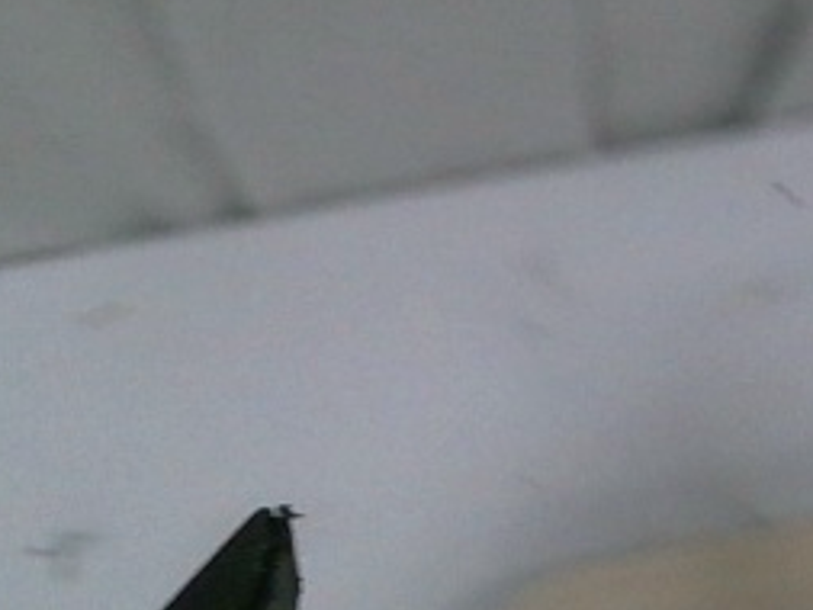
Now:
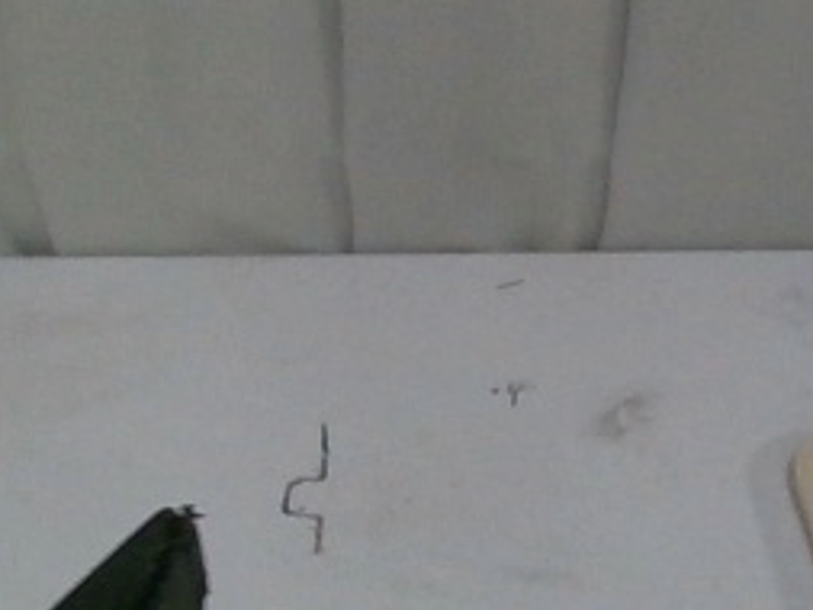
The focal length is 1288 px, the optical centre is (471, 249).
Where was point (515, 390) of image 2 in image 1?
[72, 547]
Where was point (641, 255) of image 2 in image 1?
[311, 225]
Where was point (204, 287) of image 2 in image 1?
out of view
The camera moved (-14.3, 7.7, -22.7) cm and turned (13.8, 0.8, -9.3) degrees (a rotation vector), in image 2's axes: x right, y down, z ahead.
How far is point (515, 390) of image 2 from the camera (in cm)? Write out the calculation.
Same point in image 1: (72, 547)
Lens distortion: small
Without the rotation = (72, 547) rotated by (-13.8, -0.8, 9.3) degrees = (-56, 822)
Parallax in x = -56 - 515 = -571 px
Pixels from centre = -56 - 471 = -527 px
Depth = (focal length × move right - pixels from centre × move ahead) / parallax = (1288 × (-14.3) - (-527) × (-22.7)) / (-571) = (-18418.4 - 11962.9) / (-571) = -30381.3 / (-571) = 53.2 cm
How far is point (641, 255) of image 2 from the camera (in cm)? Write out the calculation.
Same point in image 1: (311, 225)
Lens distortion: small
Without the rotation = (311, 225) rotated by (-13.8, -0.8, 9.3) degrees = (269, 511)
Parallax in x = 269 - 641 = -372 px
Pixels from centre = 269 - 471 = -202 px
Depth = (focal length × move right - pixels from centre × move ahead) / parallax = (1288 × (-14.3) - (-202) × (-22.7)) / (-372) = (-18418.4 - 4585.4) / (-372) = -23003.8 / (-372) = 61.8 cm
